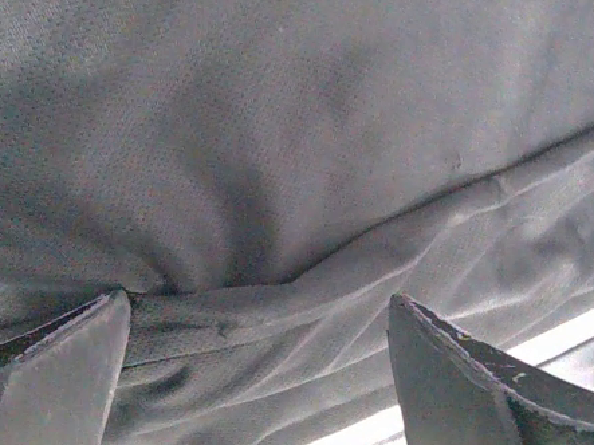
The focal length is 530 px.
Input: If the end effector travels 1.3cm straight along where it's pointed, does it stop short of the black t-shirt at (276, 118)?
Output: Yep.
Input: Work out how far left or right the black t-shirt at (276, 118) is from the claw.
Output: Should be 0.6cm to the right.
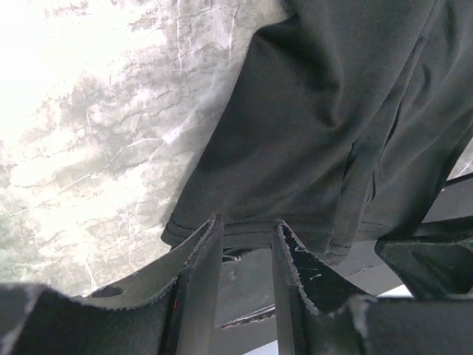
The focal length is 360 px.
Input: If the end effector travels 9cm straight along where it's pointed, does it stop short of the shirt at (355, 99)?
Output: Nope.
Input: Work out how far left or right the shirt at (355, 99) is from the claw.
Output: Should be 5.4cm to the right.
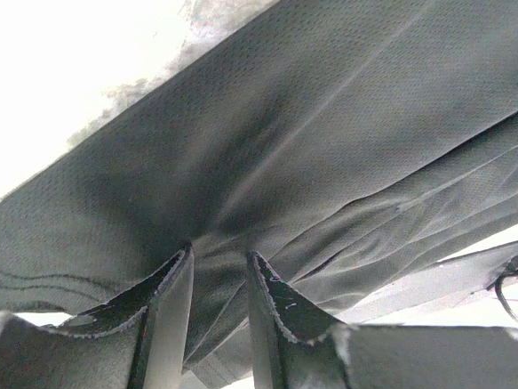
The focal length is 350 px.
Input: If the end effector travels 4cm straight along where it's pointed, does it stop short of the cloth at (305, 133)?
Output: Nope.
Input: Work out how far left or right the cloth at (305, 133) is from the claw.
Output: Should be 3.2cm to the right.
